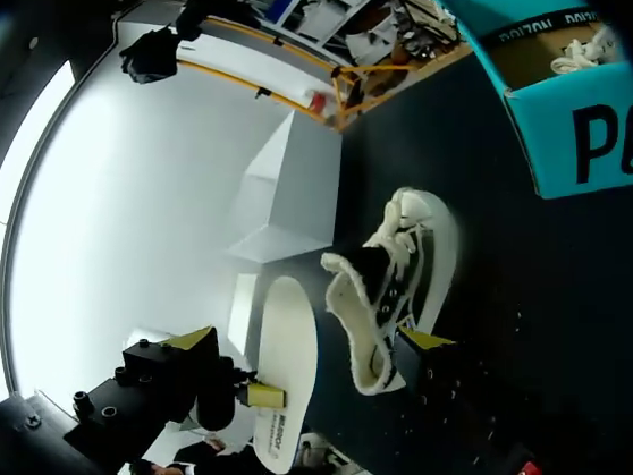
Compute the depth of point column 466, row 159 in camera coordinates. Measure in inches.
10.3
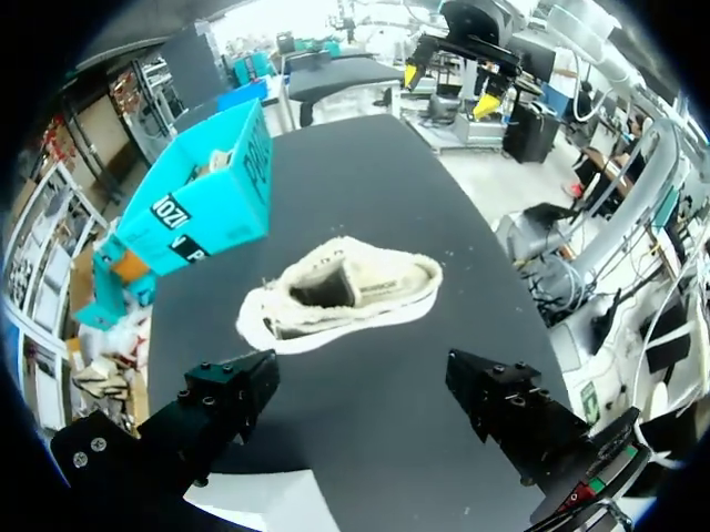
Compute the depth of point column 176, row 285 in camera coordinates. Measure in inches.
13.8
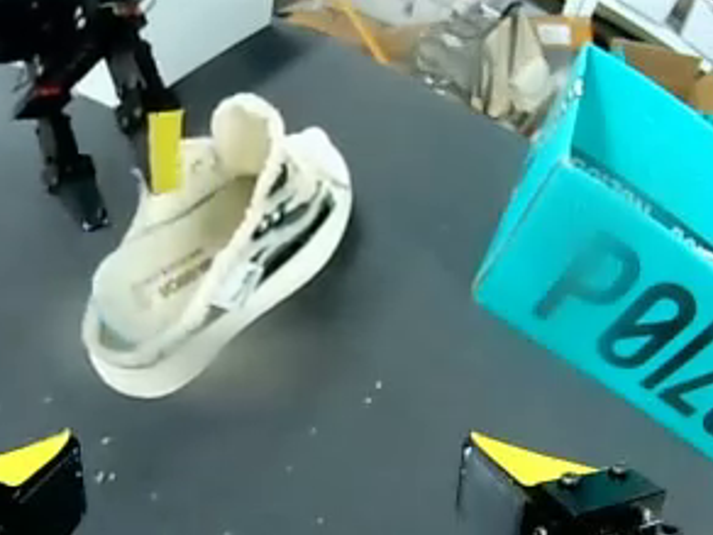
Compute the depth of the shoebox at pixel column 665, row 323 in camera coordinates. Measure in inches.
13.3
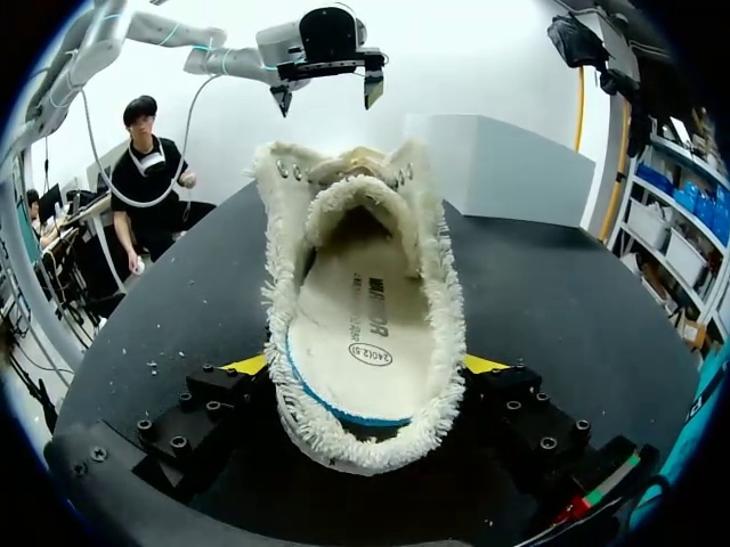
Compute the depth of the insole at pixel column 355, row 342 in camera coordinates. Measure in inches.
3.5
